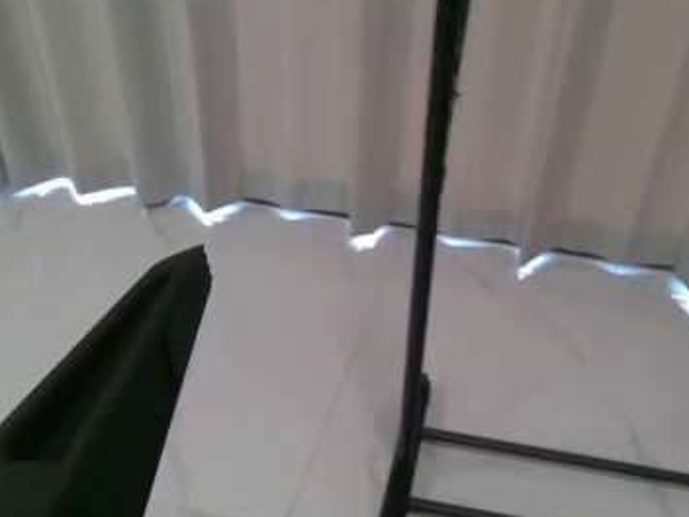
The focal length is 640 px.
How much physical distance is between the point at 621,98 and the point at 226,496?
1.097 meters

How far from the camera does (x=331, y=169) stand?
1576 mm

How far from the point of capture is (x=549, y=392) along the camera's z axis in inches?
44.63

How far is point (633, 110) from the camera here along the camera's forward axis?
4.316 ft

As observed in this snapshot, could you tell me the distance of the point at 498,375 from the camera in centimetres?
117.4

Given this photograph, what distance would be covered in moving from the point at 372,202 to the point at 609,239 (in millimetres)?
580

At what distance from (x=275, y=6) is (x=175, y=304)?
4.398 feet

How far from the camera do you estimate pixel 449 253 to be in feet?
4.989

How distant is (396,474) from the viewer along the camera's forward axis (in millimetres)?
925

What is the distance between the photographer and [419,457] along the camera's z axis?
998mm

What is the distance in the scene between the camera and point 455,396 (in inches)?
44.13

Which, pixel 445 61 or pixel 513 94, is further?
pixel 513 94

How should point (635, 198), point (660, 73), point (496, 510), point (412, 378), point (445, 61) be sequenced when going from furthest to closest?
point (635, 198) → point (660, 73) → point (496, 510) → point (412, 378) → point (445, 61)

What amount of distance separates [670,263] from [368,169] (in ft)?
2.505

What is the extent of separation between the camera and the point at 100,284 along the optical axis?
1.378 m

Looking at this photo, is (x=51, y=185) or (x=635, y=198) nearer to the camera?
(x=635, y=198)

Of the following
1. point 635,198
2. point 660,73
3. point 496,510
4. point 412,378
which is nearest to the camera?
point 412,378

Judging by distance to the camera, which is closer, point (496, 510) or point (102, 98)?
point (496, 510)

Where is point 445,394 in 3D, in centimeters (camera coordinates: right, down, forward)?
(18.6, 24.6, 112.6)

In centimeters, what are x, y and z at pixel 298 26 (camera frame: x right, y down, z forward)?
(-9.3, -50.3, 141.0)

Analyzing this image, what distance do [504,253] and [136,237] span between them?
87.9 centimetres

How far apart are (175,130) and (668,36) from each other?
112.9 centimetres

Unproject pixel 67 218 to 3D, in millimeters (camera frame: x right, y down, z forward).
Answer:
(-659, -95, 1595)
